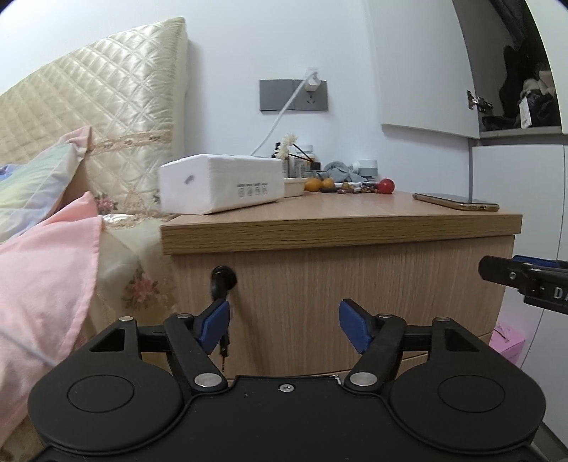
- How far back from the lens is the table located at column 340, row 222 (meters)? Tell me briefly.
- It's 0.208m away.
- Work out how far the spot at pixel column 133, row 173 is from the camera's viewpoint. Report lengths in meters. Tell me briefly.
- 0.467m.
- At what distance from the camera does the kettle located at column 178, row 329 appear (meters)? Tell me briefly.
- No kettle in view, so I can't say.
